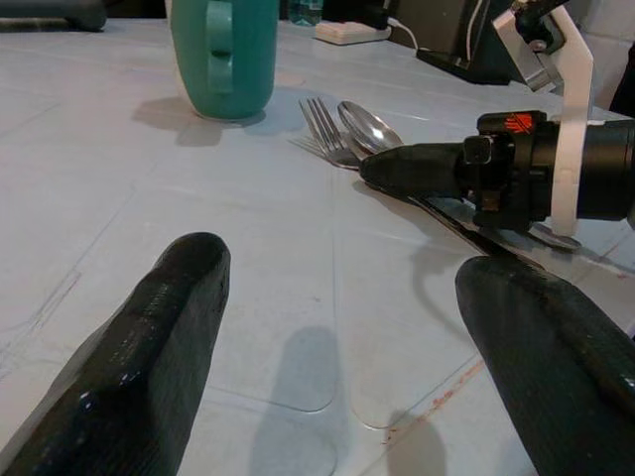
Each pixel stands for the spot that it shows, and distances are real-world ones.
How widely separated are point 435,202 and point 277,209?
96 millimetres

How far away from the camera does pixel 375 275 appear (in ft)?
0.610

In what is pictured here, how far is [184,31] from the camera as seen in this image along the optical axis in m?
0.269

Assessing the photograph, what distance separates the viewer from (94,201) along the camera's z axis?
20.7cm

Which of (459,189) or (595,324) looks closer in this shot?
(595,324)

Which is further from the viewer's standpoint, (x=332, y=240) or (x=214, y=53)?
(x=214, y=53)

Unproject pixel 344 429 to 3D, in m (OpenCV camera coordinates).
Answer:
(0.007, 0.059, 0.125)

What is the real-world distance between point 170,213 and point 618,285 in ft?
0.745

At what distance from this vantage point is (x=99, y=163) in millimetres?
241

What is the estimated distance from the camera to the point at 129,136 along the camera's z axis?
0.275 metres

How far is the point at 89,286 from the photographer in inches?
6.26

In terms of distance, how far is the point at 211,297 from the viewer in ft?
0.284

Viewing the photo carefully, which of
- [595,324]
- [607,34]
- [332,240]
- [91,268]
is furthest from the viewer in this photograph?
[607,34]

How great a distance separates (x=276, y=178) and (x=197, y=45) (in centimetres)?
10.8

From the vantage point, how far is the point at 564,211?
18.2cm

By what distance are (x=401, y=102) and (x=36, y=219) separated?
33.8 centimetres

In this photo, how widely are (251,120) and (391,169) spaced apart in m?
0.140

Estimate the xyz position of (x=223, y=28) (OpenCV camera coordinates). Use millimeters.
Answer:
(-61, -132, 250)

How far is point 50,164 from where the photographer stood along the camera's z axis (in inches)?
9.18

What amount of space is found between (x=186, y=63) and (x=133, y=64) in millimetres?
181

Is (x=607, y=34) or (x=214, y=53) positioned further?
(x=607, y=34)

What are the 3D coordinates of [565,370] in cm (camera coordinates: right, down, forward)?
(3.9, 2.1, 6.5)

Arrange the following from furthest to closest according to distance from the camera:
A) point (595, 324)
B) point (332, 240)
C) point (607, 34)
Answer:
1. point (607, 34)
2. point (332, 240)
3. point (595, 324)
